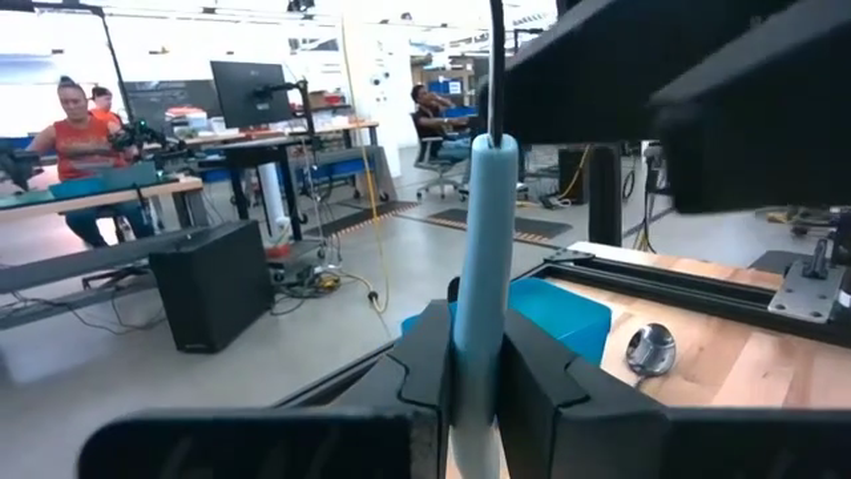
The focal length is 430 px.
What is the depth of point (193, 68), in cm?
434.4
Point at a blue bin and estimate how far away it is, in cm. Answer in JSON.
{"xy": [572, 317], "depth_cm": 46.6}
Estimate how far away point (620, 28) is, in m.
0.09
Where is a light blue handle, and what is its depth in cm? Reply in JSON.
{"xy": [483, 294], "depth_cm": 7.8}
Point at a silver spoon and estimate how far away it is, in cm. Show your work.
Location: (652, 347)
Edges: (642, 326), (658, 375)
Size in pixels = sqrt((658 - 642)^2 + (375 - 326)^2) = 52 px
True size ≈ 5.2 cm
Depth = focal length * true size / size in pixels = 430 * 5.2 / 52 = 43.0 cm
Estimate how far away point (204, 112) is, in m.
4.36
